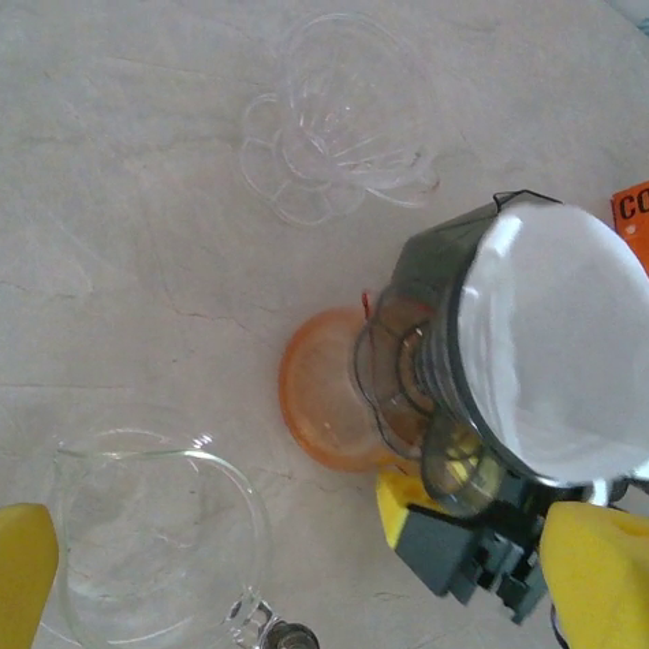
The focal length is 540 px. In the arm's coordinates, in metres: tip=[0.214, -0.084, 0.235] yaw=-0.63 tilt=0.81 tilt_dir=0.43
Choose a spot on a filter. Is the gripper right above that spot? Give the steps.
Filter: pixel (562, 342)
Spot straight below the gripper: (107, 479)
Offset right in the image ≈ 0.130 m
Offset up in the image ≈ 0.053 m
Image right, in the arm's axes = (cos(yaw), sin(yaw)) = (cos(-0.63), sin(-0.63)) = (0.808, -0.589)
Image up, in the arm's axes = (-sin(yaw), cos(yaw)) = (0.589, 0.808)
Move = offset right × image right + offset up × image up = 0.130 × (0.808, -0.589) + 0.053 × (0.589, 0.808) = (0.136, -0.034) m
Target = tip + move = (0.214, -0.084) + (0.136, -0.034) = (0.350, -0.118) m
Distance to move = √(0.136² + (-0.034)²) = 0.140 m
Lined up (within 0.02 m)? 0.140 ≥ 0.02, so no
